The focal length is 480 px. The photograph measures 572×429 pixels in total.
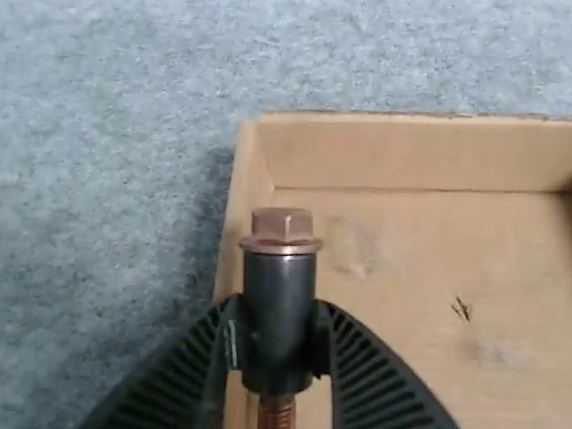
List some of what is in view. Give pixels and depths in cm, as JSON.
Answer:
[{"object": "box floor", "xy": [440, 282], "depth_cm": 17.9}, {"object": "dark sleeve", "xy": [276, 282], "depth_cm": 10.6}]

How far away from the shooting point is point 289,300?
108 mm

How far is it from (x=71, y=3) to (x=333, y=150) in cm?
22.3

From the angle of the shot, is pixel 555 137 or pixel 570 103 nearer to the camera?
pixel 555 137

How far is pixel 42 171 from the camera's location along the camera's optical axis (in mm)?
221

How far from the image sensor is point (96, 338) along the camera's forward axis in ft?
0.561

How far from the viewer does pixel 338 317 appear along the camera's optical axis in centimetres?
11.4

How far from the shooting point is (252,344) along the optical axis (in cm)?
11.2

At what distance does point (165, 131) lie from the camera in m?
0.236

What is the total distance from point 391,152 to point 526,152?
0.053 meters

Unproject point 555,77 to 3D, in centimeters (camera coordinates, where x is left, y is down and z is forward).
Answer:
(-14.6, -7.4, 25.4)

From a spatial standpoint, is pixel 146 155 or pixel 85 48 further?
pixel 85 48

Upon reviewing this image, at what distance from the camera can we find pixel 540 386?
0.505 ft

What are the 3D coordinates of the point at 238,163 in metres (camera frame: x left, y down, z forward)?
(0.017, -0.018, 0.167)

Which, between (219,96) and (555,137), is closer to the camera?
(555,137)

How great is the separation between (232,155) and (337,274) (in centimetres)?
8.0

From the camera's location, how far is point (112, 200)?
0.689 feet

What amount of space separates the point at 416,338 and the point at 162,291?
0.095 metres
